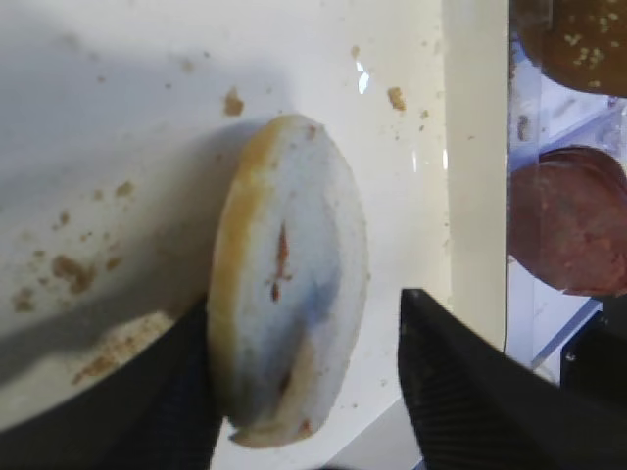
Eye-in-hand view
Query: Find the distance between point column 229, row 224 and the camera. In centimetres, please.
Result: It's 10 centimetres away.
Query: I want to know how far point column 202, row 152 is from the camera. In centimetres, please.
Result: It's about 14 centimetres away.
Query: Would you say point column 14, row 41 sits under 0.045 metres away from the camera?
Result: No
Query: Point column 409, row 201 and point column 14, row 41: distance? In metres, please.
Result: Roughly 0.15 metres in a straight line.
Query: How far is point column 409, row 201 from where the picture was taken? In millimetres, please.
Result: About 204 millimetres from the camera.
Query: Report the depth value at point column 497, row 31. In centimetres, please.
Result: 19 centimetres, roughly.
